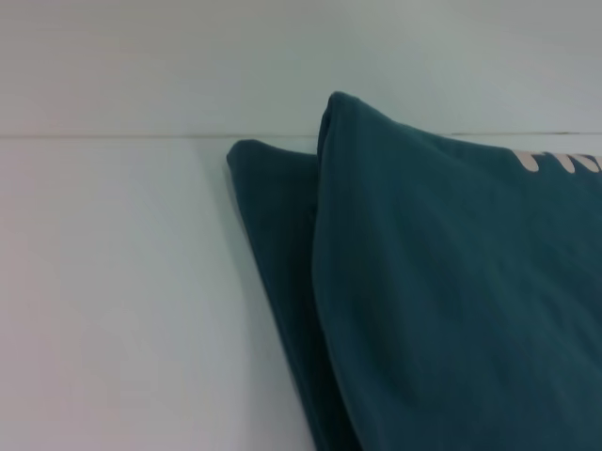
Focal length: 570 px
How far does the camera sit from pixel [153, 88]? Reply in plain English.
Approximately 35.3cm.
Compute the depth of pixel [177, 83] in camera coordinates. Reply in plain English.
Pixel [177, 83] sits about 36.5cm away.
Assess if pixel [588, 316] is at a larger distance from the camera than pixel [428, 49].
No
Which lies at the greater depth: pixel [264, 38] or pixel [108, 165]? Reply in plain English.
Pixel [264, 38] is more distant.
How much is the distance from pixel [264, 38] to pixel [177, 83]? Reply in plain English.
11.0cm
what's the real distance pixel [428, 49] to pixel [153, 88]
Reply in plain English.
roughly 27.4cm
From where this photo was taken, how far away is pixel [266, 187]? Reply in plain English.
I'd estimate 30.8cm.
